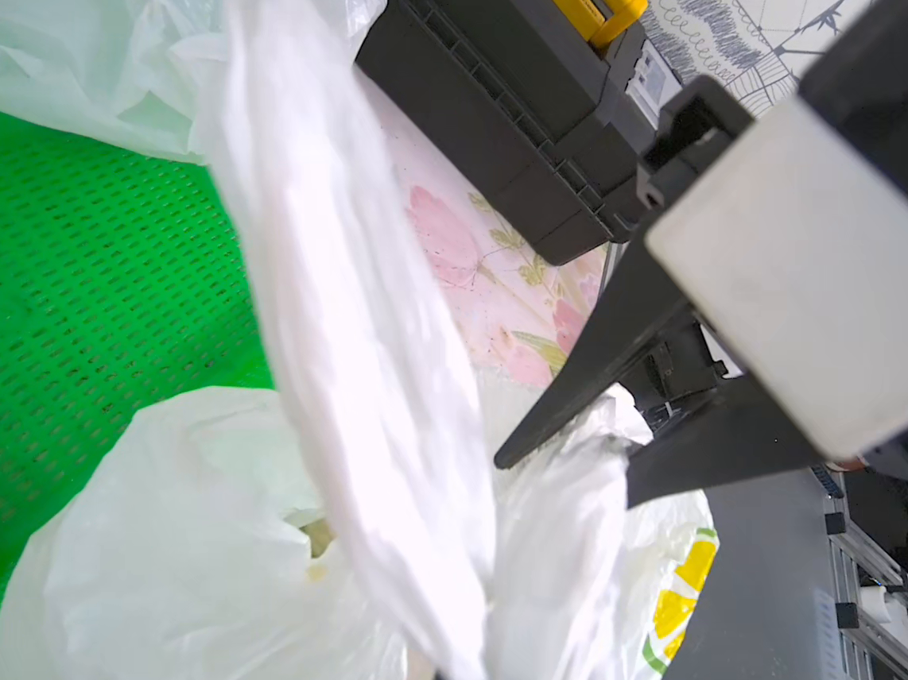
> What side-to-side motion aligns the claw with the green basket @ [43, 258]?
26.5 cm left
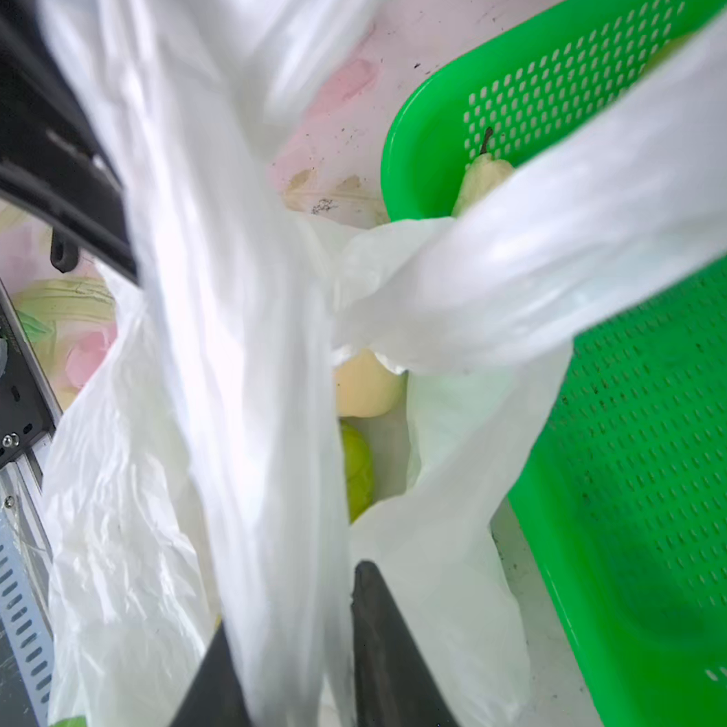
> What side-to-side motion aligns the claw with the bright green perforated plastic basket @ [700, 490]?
24.2 cm right
